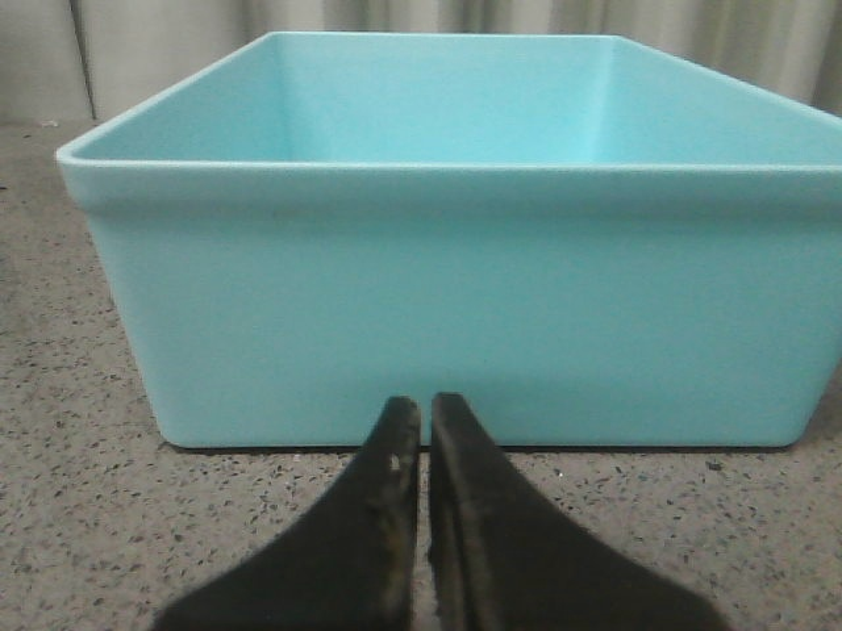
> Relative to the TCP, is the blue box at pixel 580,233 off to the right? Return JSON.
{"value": true}
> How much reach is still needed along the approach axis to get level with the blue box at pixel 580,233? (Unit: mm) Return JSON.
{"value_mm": 74}
